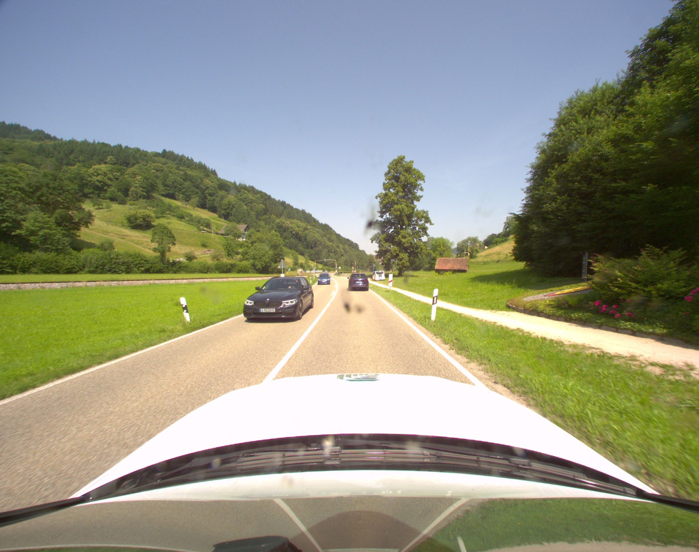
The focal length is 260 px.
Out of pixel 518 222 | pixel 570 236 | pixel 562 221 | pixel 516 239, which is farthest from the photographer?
pixel 516 239

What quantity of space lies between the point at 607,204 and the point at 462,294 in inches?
353

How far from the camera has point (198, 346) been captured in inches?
228

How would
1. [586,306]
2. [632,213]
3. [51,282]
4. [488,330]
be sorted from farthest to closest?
1. [51,282]
2. [632,213]
3. [586,306]
4. [488,330]

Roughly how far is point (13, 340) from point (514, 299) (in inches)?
766

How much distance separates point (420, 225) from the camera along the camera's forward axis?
6455cm

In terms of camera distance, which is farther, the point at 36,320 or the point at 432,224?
the point at 432,224

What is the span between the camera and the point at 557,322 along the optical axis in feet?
26.3

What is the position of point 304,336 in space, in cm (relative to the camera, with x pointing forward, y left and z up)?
(653, 125, -153)

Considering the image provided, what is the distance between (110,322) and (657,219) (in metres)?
24.1

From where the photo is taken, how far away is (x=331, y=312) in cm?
1054

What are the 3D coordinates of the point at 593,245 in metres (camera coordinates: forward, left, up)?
(16.31, -14.94, 1.80)

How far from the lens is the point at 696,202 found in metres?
12.0

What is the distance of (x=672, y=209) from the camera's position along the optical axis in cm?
1098

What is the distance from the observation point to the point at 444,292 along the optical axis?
2037 centimetres

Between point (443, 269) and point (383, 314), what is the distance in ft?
159

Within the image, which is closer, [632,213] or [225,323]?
[225,323]

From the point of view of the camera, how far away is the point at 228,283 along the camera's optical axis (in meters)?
45.2

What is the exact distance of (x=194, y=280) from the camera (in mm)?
47639

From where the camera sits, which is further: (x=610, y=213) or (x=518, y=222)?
(x=518, y=222)

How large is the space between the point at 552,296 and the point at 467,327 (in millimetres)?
6703

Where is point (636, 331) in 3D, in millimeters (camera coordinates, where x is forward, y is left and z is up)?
(6054, -6521, -1295)

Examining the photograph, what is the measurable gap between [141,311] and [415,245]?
53.0m
